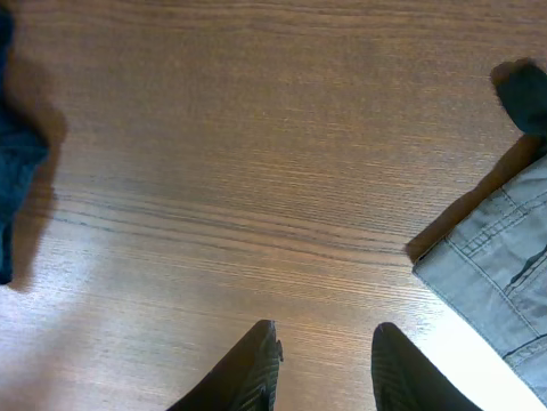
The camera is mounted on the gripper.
Do you know how far the fingertips are from the dark blue garment near (3, 147) (inches)? Answer in a sentence. The separation between the fingertips and the dark blue garment near (3, 147) measures 13.0 inches.
